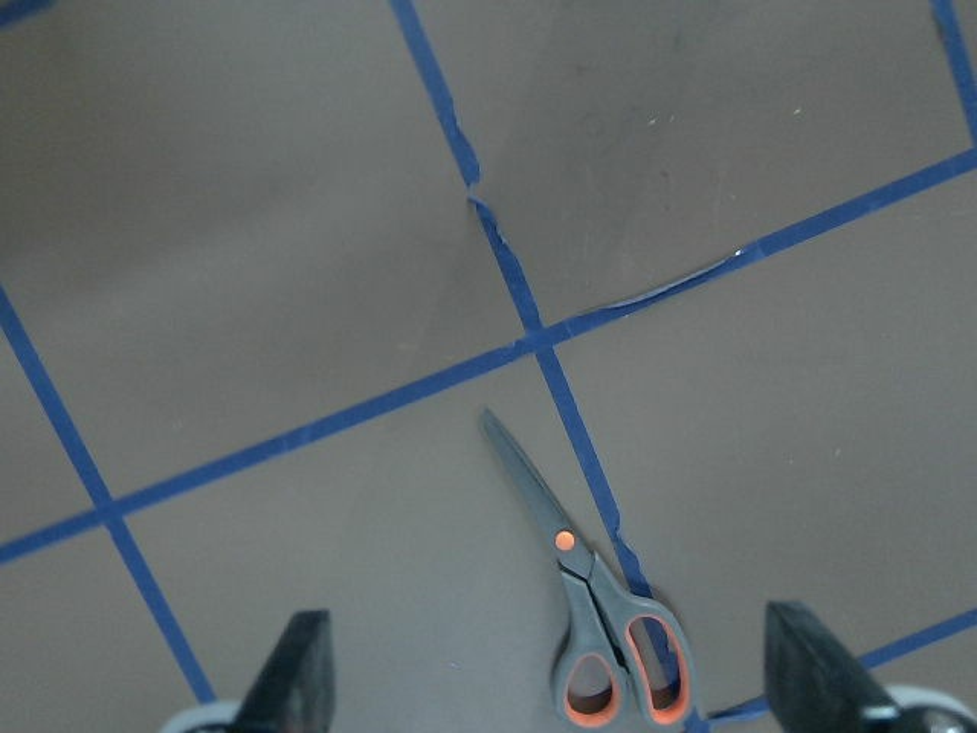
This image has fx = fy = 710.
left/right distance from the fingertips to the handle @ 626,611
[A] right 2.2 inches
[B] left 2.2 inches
A
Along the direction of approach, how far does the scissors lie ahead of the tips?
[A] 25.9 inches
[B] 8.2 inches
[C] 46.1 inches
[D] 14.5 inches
B
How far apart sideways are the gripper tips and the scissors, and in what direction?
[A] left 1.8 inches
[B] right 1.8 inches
B
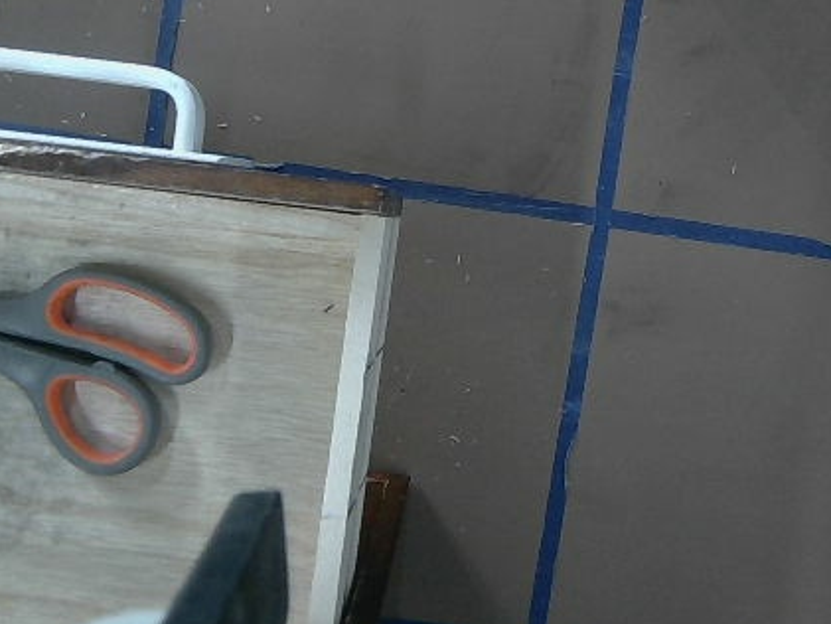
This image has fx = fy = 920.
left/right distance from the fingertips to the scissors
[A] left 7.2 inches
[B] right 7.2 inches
A
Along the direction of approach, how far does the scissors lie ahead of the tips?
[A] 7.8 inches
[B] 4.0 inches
A
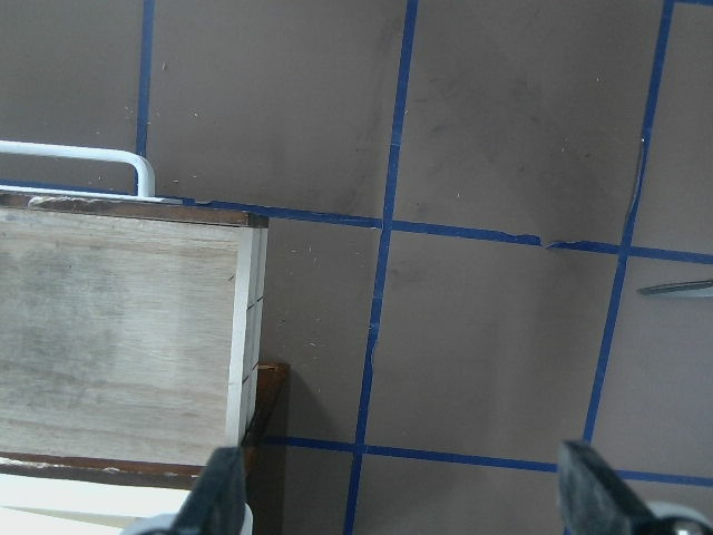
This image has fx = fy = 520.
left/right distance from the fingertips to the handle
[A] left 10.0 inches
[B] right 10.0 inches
A
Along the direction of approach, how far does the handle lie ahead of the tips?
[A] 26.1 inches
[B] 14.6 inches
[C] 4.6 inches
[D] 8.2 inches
D
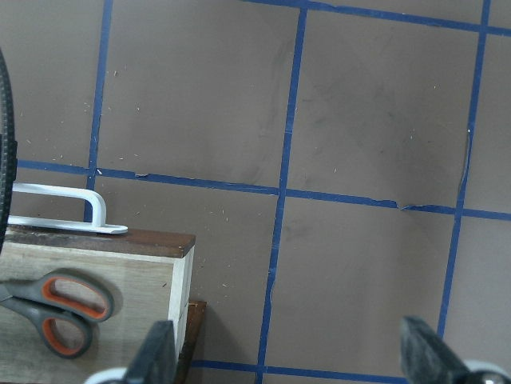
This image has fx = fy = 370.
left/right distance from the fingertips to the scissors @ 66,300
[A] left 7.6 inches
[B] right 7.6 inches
A
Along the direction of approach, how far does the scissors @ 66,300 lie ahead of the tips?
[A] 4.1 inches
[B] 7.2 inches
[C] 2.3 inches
B
